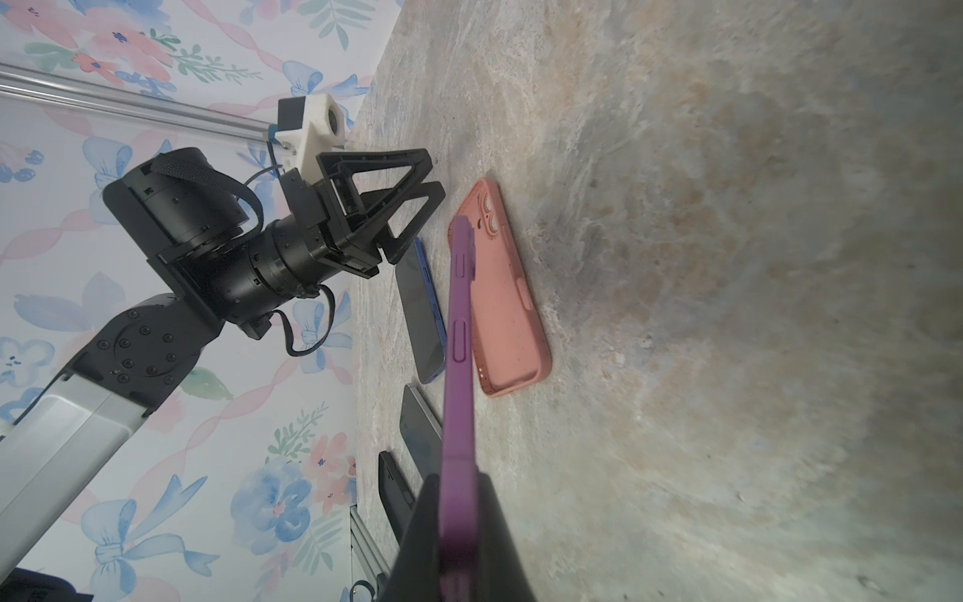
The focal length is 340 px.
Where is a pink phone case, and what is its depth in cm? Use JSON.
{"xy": [513, 356], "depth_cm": 24.6}
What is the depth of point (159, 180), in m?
0.23
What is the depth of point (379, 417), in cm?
53.2
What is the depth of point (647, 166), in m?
0.16
